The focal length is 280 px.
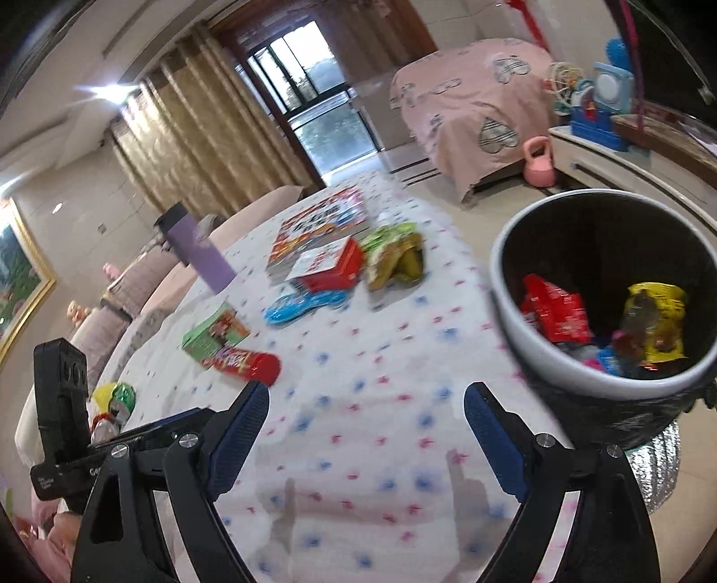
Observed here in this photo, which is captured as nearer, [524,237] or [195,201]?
[524,237]

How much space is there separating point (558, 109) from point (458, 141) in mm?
568

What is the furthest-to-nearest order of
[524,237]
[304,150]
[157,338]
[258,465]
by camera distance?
[304,150]
[157,338]
[524,237]
[258,465]

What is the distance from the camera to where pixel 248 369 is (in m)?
0.23

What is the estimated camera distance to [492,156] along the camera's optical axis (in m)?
1.10

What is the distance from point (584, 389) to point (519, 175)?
62.46 inches

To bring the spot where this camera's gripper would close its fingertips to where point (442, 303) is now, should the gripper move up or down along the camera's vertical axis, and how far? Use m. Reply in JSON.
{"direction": "up", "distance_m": 0.039}

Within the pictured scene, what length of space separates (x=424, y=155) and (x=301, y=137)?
184.7 centimetres

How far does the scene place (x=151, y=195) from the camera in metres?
2.03

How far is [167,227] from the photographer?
39.3 cm

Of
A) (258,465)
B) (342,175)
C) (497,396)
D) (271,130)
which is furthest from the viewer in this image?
(342,175)

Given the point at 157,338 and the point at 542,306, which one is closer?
the point at 542,306

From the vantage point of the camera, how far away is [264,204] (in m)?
1.76

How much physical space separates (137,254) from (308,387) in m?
3.14

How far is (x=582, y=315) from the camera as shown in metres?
0.18

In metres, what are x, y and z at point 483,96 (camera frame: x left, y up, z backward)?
(-0.589, 1.045, -0.971)

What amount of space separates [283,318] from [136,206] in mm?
3254

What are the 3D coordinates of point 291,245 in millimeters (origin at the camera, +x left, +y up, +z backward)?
(107, 90, -390)

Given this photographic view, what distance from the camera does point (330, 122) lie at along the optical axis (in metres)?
3.04

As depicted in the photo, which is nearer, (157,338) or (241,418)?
(241,418)

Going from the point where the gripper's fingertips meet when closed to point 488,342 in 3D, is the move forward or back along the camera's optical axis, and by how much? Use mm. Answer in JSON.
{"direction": "forward", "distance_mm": 36}

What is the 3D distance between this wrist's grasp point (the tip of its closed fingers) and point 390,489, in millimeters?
68

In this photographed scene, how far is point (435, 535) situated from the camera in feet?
0.33

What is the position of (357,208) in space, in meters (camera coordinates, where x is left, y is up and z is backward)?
(0.009, 0.142, -0.380)

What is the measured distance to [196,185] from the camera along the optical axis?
2036 millimetres

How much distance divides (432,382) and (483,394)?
0.08 meters

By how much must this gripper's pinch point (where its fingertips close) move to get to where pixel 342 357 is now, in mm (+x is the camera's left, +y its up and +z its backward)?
(19, -5, -98)
